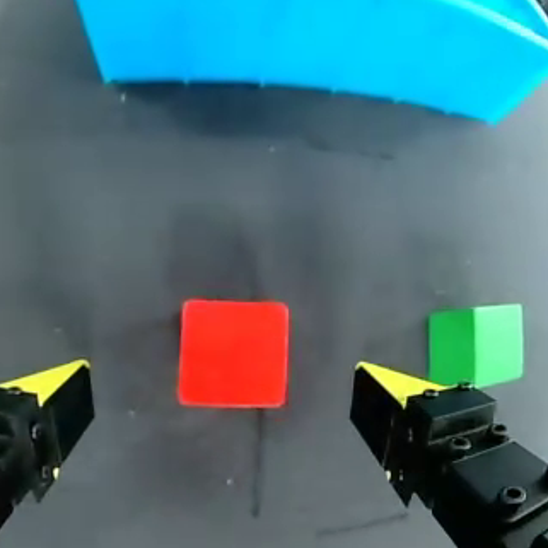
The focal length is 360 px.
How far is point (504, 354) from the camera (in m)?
0.098
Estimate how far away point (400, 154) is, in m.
0.150
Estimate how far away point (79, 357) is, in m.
0.118
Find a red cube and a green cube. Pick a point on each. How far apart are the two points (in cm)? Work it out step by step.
Red cube: at (231, 338), depth ≈ 9.5 cm
Green cube: at (477, 342), depth ≈ 9.9 cm
Difference across the image ≈ 8.7 cm
Depth difference = 9.9 - 9.5 = 0.4 cm
Straight-line distance = √(difference across the image² + depth difference²) = √(8.7² + 0.4²) = 8.7 cm
